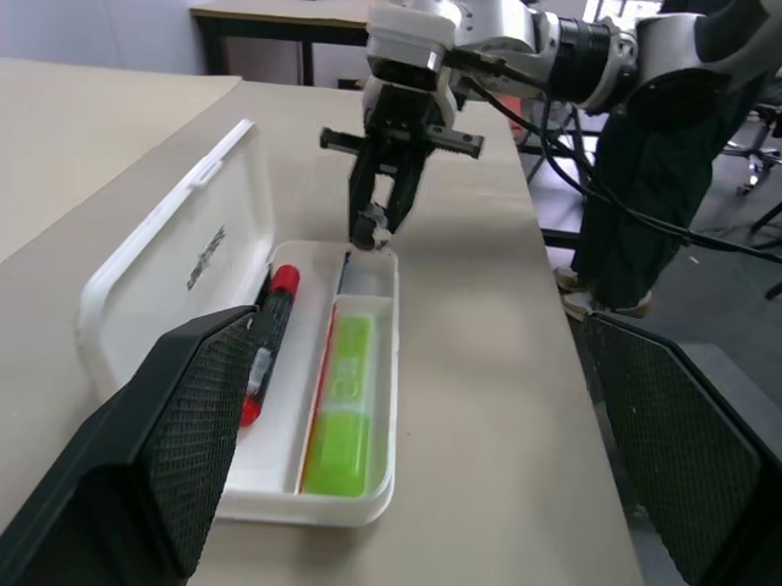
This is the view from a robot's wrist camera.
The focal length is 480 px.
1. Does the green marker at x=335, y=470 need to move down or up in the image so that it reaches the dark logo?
up
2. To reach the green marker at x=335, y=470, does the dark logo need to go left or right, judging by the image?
right
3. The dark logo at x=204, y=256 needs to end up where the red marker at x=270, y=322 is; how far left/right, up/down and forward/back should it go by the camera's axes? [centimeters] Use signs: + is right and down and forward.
[2.6, 3.5, 3.2]
